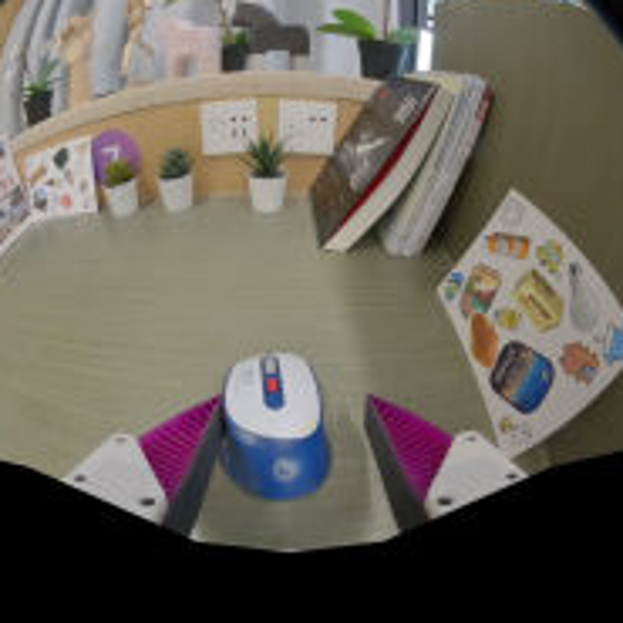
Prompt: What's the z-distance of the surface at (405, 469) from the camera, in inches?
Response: 3.6 inches.

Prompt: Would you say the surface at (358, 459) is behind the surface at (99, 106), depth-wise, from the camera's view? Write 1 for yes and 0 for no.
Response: 0

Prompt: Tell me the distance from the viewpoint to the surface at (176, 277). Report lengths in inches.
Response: 11.9 inches.

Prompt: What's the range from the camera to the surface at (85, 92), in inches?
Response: 12.1 inches.

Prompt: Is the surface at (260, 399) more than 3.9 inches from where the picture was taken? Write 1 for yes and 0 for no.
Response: 1

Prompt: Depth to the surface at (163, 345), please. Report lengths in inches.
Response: 9.4 inches.

